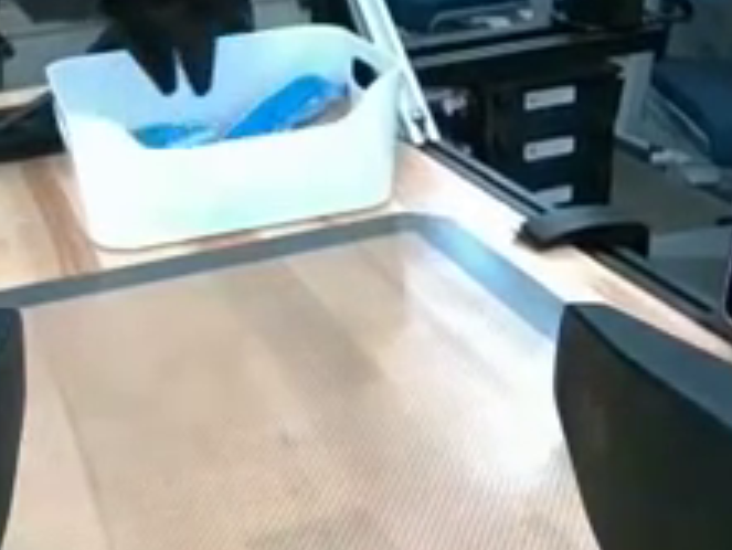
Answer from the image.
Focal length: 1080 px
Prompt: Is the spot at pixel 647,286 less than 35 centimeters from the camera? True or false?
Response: false

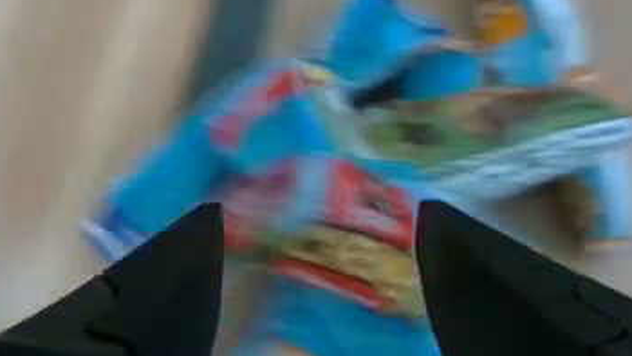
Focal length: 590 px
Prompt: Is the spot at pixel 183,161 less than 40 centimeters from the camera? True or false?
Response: true

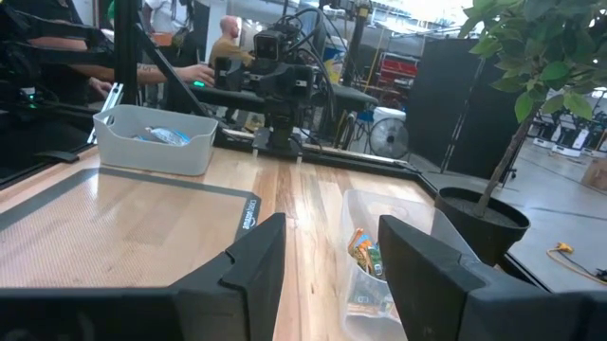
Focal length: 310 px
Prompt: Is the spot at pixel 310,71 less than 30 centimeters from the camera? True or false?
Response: false

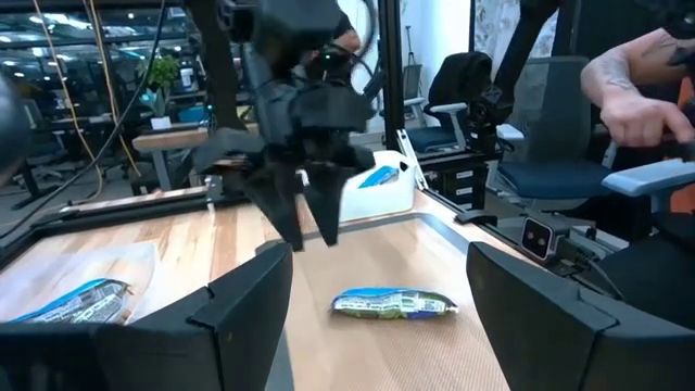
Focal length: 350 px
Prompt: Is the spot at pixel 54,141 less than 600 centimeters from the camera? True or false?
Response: true

